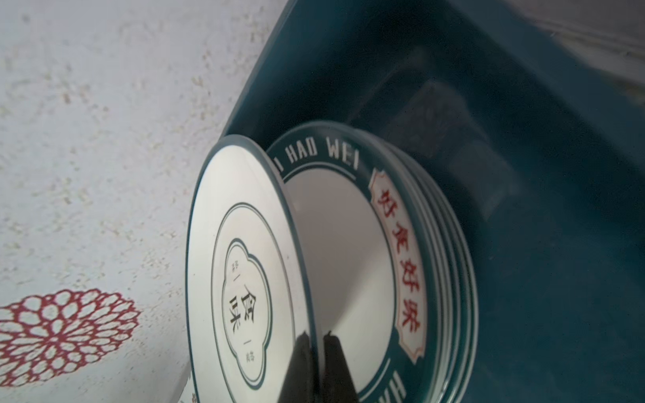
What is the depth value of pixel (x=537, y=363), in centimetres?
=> 11.6 centimetres.
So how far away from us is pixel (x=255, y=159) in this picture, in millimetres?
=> 113 millimetres.
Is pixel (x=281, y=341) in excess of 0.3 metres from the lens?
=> No.
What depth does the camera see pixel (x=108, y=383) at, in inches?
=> 16.7 inches.
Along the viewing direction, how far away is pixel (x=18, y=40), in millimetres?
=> 163 millimetres.
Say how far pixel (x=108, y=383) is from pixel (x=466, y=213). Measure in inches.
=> 22.6 inches.
